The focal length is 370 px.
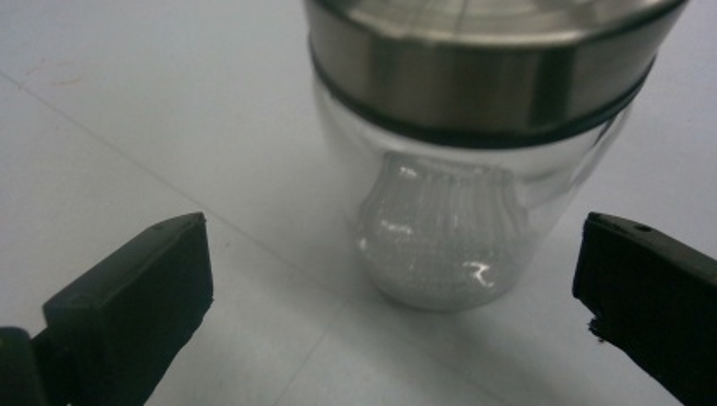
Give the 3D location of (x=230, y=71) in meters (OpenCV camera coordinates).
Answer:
(-0.081, -0.083, 0.234)

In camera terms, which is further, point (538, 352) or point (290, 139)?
point (290, 139)

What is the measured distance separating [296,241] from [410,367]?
0.069 m

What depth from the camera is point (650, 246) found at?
0.233ft

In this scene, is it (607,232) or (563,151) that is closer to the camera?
(607,232)

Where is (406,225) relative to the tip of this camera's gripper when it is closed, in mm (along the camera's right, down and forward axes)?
(12, 3, 45)

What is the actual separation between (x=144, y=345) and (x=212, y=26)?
264 mm

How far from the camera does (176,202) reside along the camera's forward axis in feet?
0.586

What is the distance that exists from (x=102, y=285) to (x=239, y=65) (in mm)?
208

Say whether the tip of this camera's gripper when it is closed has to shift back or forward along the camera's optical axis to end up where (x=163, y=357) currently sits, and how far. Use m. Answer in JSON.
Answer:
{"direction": "back", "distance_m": 0.042}

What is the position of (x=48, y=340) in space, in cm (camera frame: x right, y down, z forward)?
(-4.7, 2.1, 5.5)

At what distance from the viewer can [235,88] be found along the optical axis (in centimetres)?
22.4

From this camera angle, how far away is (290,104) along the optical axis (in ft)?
0.692

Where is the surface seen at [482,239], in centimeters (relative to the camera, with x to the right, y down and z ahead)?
(5.0, 1.5, 14.8)

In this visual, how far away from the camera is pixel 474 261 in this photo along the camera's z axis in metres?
0.146

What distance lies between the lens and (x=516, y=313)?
134 mm

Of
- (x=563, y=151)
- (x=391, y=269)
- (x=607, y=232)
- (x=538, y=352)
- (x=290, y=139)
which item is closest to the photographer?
(x=607, y=232)

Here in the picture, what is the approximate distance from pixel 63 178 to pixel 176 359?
12.8 cm

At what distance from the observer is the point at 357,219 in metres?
0.163

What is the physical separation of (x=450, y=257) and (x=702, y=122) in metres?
0.144

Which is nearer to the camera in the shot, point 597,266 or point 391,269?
point 597,266

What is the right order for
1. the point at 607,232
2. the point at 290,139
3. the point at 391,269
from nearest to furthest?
the point at 607,232 < the point at 391,269 < the point at 290,139

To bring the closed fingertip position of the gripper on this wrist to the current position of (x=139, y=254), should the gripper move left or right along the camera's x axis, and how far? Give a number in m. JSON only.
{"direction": "left", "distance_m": 0.050}

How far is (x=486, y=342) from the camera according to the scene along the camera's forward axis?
0.426 ft

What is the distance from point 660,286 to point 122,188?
0.702 ft

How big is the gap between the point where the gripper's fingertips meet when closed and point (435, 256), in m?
0.046

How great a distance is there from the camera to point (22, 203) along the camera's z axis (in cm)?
18.7
